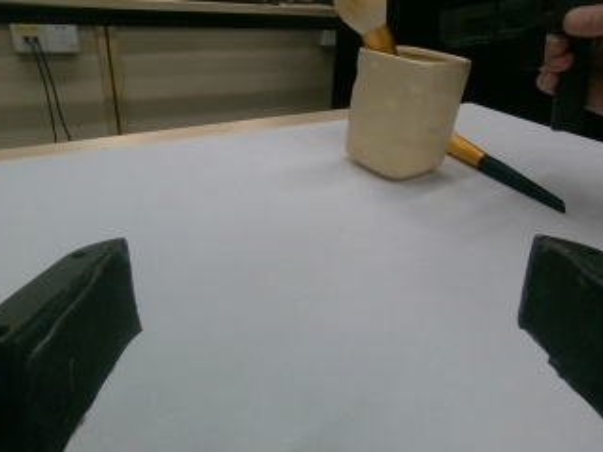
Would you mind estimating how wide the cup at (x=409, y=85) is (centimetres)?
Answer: roughly 9.5 cm
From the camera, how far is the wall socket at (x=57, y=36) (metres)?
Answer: roughly 1.222 m
